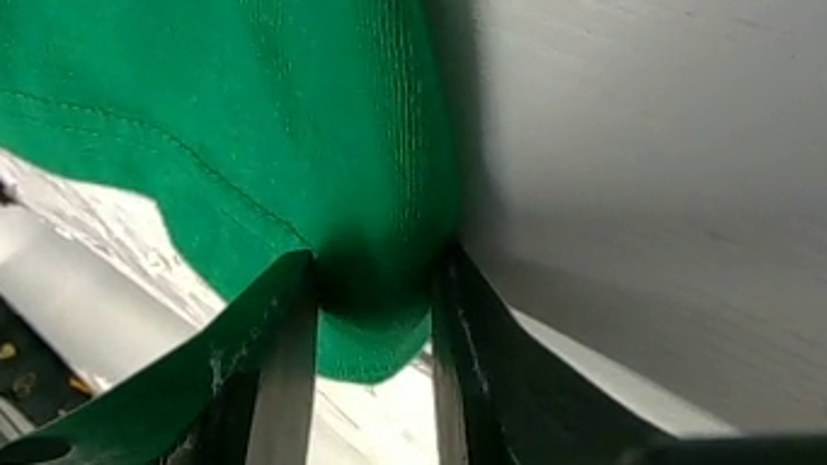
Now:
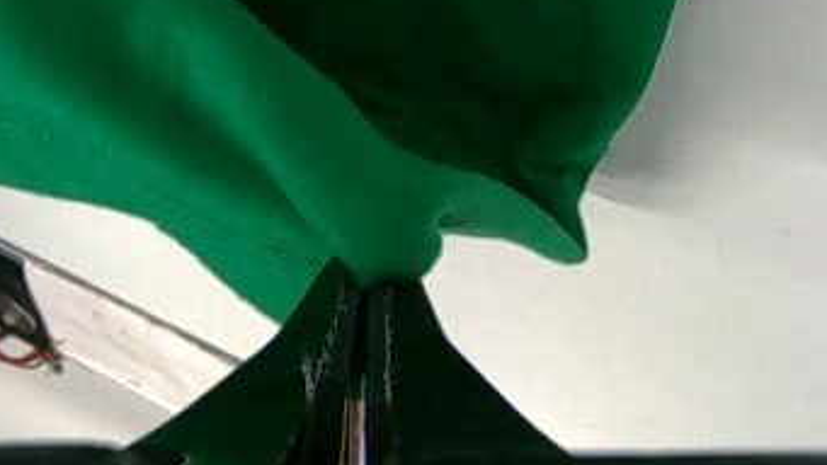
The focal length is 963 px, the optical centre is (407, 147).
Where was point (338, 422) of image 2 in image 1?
on the gripper
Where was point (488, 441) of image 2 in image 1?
on the gripper
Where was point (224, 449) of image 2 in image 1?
on the gripper
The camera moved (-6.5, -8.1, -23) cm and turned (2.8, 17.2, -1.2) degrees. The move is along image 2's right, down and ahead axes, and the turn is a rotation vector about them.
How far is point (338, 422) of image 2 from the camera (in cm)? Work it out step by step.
Same point in image 1: it moves with the camera, so can't triangulate
Estimated depth ≈ 8.3 cm
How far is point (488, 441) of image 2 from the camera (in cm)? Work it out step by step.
Same point in image 1: it moves with the camera, so can't triangulate
Estimated depth ≈ 7.8 cm
